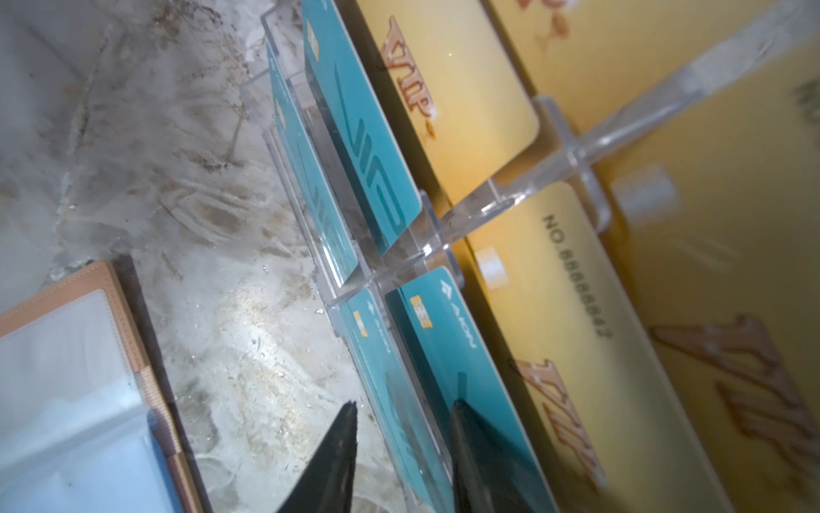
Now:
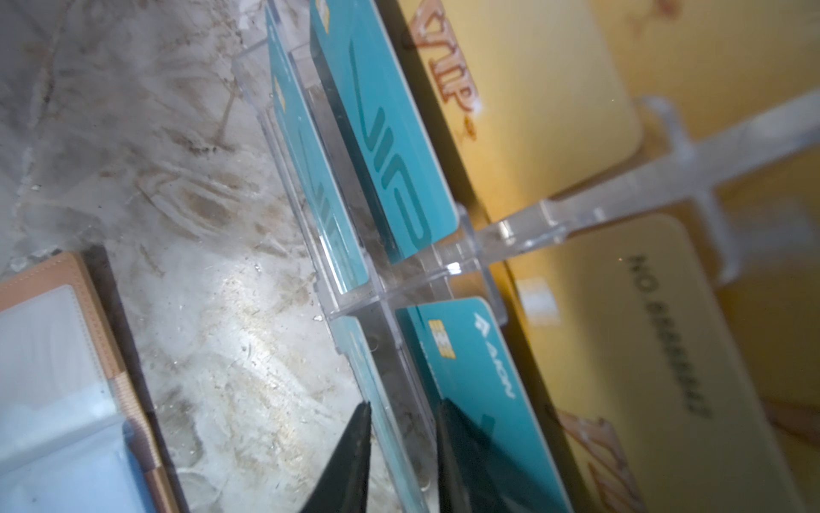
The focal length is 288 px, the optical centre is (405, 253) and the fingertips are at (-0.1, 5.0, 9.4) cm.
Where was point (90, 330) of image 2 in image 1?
[119, 329]
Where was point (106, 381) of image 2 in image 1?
[132, 374]
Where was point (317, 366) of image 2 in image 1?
[320, 355]
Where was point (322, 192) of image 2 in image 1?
[318, 195]
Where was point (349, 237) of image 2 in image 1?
[341, 232]
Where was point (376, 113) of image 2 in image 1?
[357, 124]
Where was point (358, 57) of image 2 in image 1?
[341, 78]
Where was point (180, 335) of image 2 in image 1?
[197, 332]
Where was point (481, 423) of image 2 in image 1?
[458, 383]
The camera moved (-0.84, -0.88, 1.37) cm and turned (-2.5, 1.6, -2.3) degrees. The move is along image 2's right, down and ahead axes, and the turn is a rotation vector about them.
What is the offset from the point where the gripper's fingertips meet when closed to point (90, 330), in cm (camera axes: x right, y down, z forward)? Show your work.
In image 1: (119, 329)
Lens distortion: small
Without the rotation = (119, 329) rotated by (2.5, -1.6, 2.3) degrees = (103, 306)
Parallax in y = 306 - 330 = -24 px
Pixels from centre = 306 - 253 = 53 px
Depth = (focal length * move down - pixels from centre * move ahead) / parallax = (288 * (-0.88) - 53 * 1.37) / (-24) = (-253.44 - 72.61) / (-24) = -326.05 / (-24) = 13.6 cm
Right of the camera ≈ -15.0 cm
Down from the camera ≈ 3.4 cm
Offset = (right, down, depth) - fingertips = (-15.0, 3.4, 13.6) - (-0.1, 5.0, 9.4) = (-14.9, -1.6, 4.2) cm
Between the fingers? no
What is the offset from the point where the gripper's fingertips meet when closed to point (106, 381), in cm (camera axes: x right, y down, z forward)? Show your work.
In image 1: (132, 374)
Lens distortion: small
Without the rotation = (132, 374) rotated by (2.5, -1.6, 2.3) degrees = (117, 351)
Parallax in y = 351 - 381 = -30 px
Pixels from centre = 351 - 253 = 98 px
Depth = (focal length * move down - pixels from centre * move ahead) / parallax = (288 * (-0.88) - 98 * 1.37) / (-30) = (-253.44 - 134.26) / (-30) = -387.7 / (-30) = 12.9 cm
Right of the camera ≈ -13.5 cm
Down from the camera ≈ 5.3 cm
Offset = (right, down, depth) - fingertips = (-13.5, 5.3, 12.9) - (-0.1, 5.0, 9.4) = (-13.4, 0.3, 3.5) cm
Between the fingers? no
